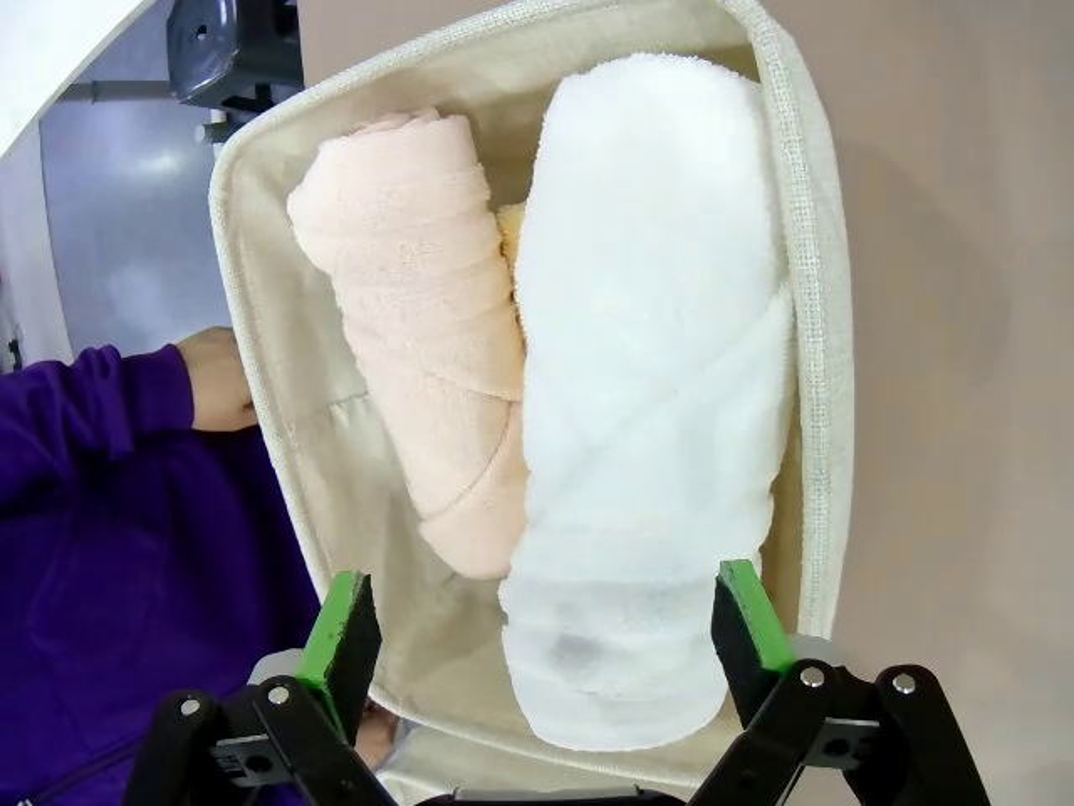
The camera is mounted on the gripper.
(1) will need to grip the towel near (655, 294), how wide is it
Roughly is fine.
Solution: 7 centimetres.
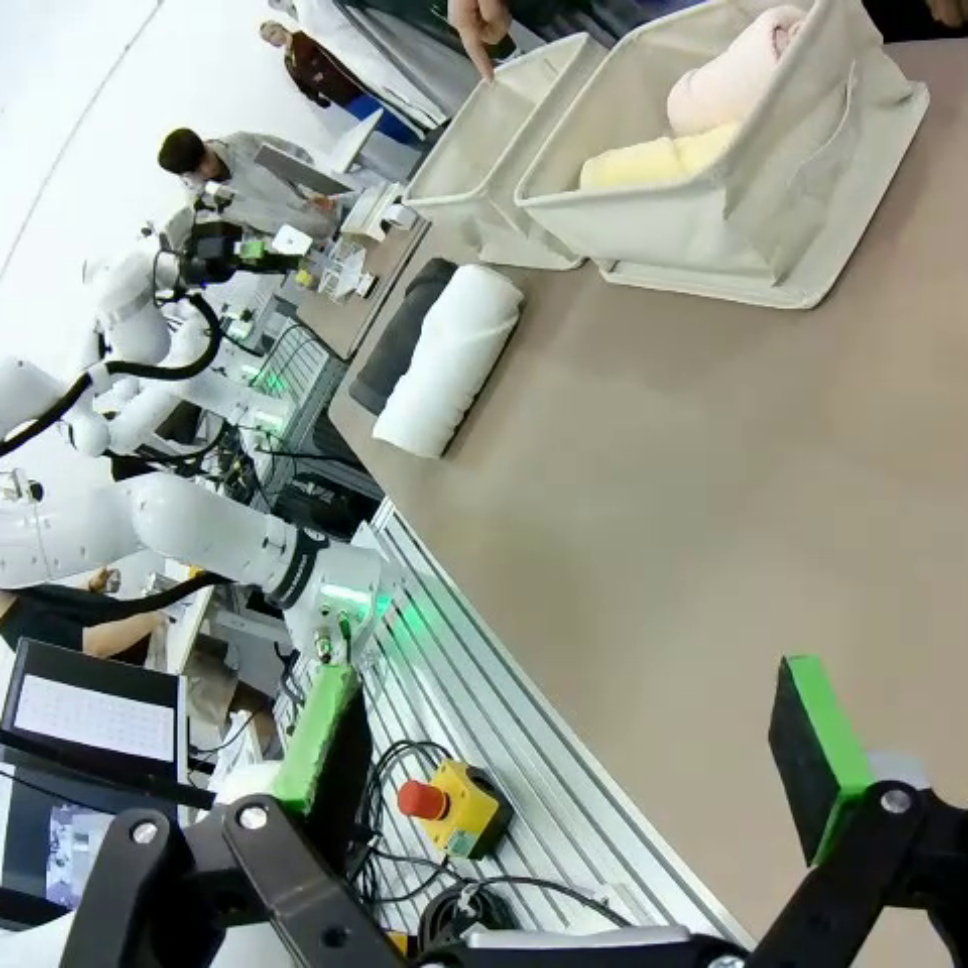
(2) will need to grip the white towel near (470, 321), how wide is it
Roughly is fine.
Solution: 8 centimetres.
